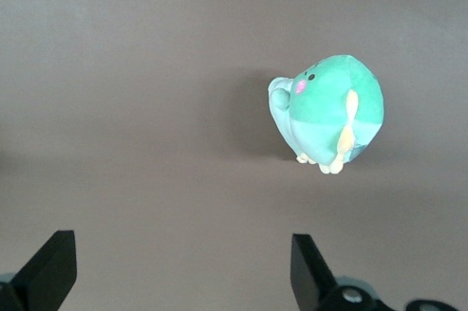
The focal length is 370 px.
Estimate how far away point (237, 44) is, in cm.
55.5
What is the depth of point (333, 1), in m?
0.544
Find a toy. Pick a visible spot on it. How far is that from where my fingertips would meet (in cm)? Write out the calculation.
Where the fingertips would meet: pixel (187, 242), depth ≈ 16.4 cm
Toy: pixel (327, 111), depth ≈ 38.8 cm
Forward = object depth - fingertip depth = 38.8 - 16.4 = 22.4 cm
Right of the fingertips ≈ 13.4 cm
Down from the fingertips ≈ -5.7 cm
Distance = √(forward² + right² + down²) = √(22.4² + 13.4² + (-5.7)²) = 26.7 cm
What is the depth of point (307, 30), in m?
0.550
